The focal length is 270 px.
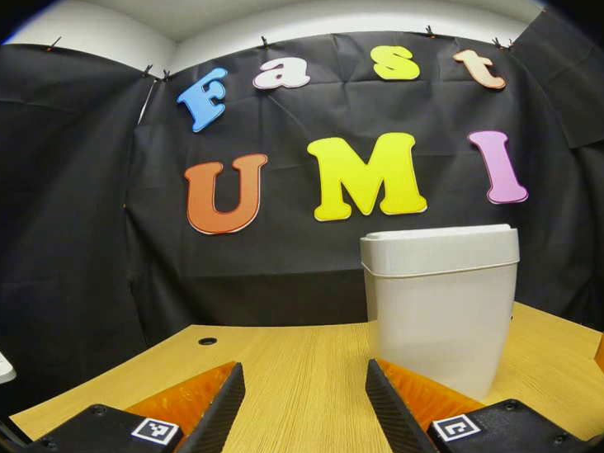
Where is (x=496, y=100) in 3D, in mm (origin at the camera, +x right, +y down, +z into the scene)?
(703, -567, 669)

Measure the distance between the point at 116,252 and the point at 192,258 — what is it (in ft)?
0.95

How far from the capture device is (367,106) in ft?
2.56

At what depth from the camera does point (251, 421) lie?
0.26 metres

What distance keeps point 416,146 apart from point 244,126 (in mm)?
572

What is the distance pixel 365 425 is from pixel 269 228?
0.64m

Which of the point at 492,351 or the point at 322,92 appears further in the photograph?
the point at 322,92

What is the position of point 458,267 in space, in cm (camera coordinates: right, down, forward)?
(15.1, 4.1, 21.9)

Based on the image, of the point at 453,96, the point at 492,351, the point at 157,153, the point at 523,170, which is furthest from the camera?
the point at 157,153

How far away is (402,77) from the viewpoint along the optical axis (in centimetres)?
76.0

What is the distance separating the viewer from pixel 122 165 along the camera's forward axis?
2.601ft

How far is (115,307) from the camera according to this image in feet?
2.25

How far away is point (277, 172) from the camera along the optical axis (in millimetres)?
813

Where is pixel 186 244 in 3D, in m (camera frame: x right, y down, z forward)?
(-0.378, 0.059, 0.798)

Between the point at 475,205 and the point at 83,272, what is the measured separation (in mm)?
1223

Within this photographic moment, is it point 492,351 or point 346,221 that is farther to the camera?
point 346,221

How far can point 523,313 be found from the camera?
506 millimetres

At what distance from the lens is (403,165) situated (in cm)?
72.4

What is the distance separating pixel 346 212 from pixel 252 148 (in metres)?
0.40

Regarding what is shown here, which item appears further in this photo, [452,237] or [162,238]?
[162,238]

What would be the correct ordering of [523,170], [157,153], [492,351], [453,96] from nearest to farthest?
[492,351], [523,170], [453,96], [157,153]

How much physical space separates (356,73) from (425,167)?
472 millimetres

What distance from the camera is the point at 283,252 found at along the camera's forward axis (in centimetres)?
75.7
